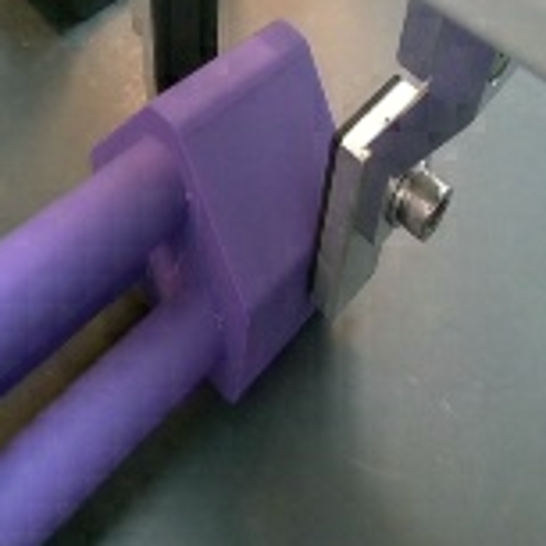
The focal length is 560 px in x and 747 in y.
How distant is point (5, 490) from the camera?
9.8cm

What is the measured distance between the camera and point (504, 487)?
13.6 centimetres

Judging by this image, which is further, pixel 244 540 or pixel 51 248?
pixel 244 540

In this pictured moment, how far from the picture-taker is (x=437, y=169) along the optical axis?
0.185 meters

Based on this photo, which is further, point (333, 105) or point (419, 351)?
point (333, 105)

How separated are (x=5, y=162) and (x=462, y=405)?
0.144 meters

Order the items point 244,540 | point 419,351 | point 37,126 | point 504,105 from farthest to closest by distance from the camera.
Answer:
point 504,105
point 37,126
point 419,351
point 244,540

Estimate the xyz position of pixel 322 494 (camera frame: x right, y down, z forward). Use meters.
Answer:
(0.012, 0.039, 0.130)

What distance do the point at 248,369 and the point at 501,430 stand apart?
0.215ft

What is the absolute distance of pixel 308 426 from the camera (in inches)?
5.44

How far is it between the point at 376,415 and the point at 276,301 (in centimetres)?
3.8

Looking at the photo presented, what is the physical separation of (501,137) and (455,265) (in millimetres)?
49

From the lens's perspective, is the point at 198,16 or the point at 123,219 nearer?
the point at 123,219

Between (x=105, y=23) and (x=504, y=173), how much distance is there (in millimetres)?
146

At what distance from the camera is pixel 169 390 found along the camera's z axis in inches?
4.64

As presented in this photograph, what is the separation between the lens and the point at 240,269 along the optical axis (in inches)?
4.62

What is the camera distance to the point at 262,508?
0.127m

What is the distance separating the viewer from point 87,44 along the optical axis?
0.200m

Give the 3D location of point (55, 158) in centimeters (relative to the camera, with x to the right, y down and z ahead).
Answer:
(-6.9, -2.7, 17.3)

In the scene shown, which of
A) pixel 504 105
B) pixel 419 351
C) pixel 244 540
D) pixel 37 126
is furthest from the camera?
pixel 504 105

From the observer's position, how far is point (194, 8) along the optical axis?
140 millimetres

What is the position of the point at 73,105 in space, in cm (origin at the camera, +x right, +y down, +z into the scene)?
(-6.7, -4.3, 18.5)

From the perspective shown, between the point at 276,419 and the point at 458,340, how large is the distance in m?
0.053
